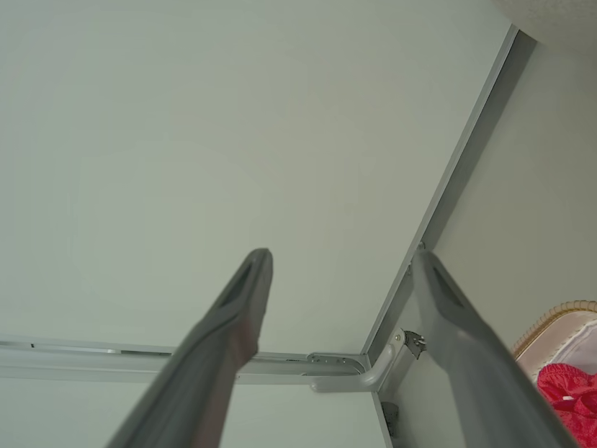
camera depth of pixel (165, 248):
30.6 inches
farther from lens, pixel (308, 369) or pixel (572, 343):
pixel (308, 369)
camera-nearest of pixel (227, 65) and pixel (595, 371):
pixel (595, 371)
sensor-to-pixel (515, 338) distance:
22.7 inches
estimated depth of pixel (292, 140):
26.8 inches
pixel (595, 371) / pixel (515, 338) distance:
8.2 inches
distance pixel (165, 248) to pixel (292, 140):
14.1 inches
